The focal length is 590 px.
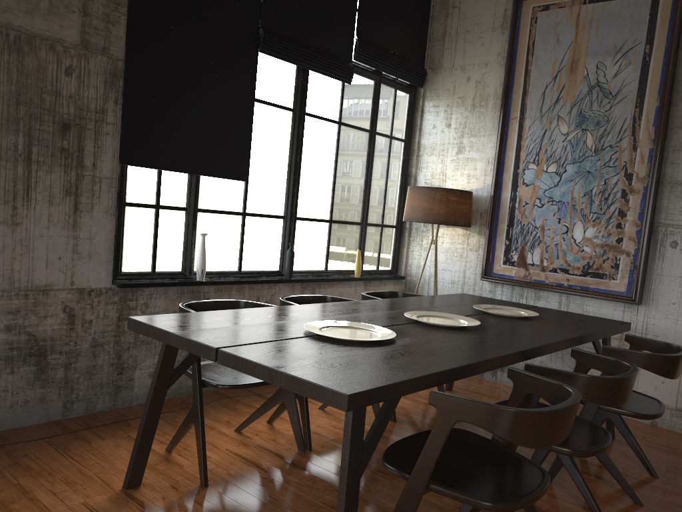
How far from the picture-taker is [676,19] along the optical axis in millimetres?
5249

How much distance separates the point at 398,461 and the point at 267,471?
141cm

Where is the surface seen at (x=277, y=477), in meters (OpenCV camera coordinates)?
(-0.40, 1.27, 3.71)

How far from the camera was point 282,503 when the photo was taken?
11.1 feet

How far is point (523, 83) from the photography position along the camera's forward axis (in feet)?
20.5

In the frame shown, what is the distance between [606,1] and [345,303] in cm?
398

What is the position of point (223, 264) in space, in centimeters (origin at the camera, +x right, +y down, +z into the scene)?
(-106, -10, 534)

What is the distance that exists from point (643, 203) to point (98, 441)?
16.5 ft

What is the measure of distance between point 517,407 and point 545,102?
4.20m

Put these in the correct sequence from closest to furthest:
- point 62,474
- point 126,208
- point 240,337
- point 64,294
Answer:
point 240,337, point 62,474, point 64,294, point 126,208

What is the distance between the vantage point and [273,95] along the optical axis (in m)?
5.51

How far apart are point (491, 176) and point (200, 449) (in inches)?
177

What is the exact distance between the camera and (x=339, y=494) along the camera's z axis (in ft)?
7.87

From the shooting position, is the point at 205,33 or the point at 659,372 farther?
the point at 205,33

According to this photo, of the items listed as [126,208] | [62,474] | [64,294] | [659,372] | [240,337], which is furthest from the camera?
[126,208]

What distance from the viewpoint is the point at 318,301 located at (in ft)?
16.2

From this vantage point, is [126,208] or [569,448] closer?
[569,448]

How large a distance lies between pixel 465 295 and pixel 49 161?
12.6 ft

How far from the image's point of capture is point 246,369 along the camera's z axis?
102 inches

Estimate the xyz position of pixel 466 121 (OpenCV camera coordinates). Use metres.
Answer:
(1.44, -1.76, 6.77)

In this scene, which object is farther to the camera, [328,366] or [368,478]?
[368,478]

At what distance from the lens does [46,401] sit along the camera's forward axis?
4.20 meters

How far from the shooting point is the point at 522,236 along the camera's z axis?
628 cm
